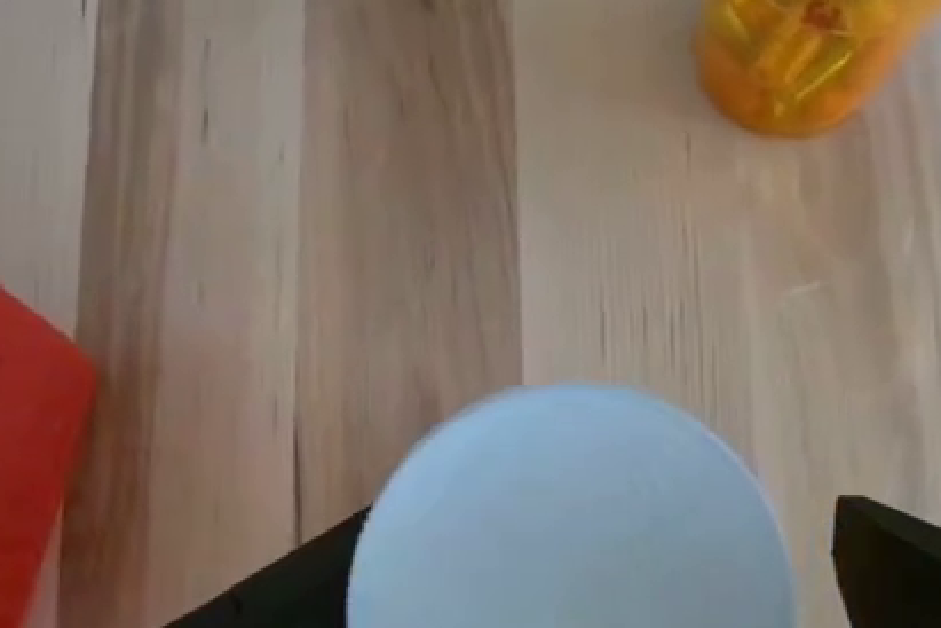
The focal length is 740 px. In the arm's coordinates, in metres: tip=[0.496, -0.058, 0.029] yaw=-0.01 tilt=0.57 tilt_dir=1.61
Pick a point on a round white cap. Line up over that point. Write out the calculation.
Round white cap: at (573, 594)
Spot straight below the gripper: (640, 521)
Offset right in the image ≈ -0.009 m
Offset up in the image ≈ -0.009 m
Image right, in the arm's axes = (cos(yaw), sin(yaw)) = (cos(-0.01), sin(-0.01)) = (1.000, -0.010)
Image up, in the arm's axes = (-sin(yaw), cos(yaw)) = (0.010, 1.000)
Move = offset right · image right + offset up · image up = -0.009 · (1.000, -0.010) + (-0.009) · (0.010, 1.000) = (-0.009, -0.009) m
New position = tip + move = (0.496, -0.058) + (-0.009, -0.009) = (0.487, -0.067) m
Distance to move = √((-0.009)² + (-0.009)²) = 0.013 m
Lined up before the move (within 0.02 m)? 0.013 < 0.02, so yes
